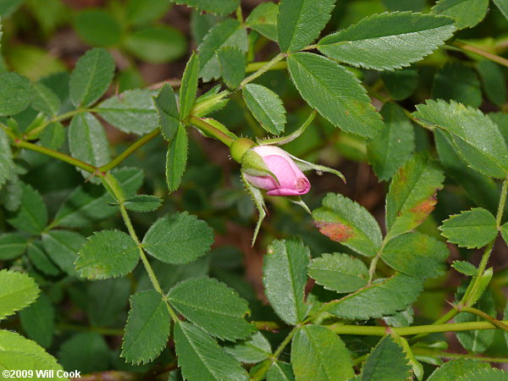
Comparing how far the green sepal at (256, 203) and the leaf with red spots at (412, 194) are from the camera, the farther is the leaf with red spots.
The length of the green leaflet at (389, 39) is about 3.3 cm.
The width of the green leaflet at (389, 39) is 1.3 cm.
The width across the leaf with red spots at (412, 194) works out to 1.3 cm.
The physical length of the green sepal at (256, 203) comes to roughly 1.7 cm.
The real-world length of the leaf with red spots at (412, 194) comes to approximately 2.4 cm.
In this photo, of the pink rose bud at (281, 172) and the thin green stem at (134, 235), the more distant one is the thin green stem.
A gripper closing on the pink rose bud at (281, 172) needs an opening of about 0.9 cm.
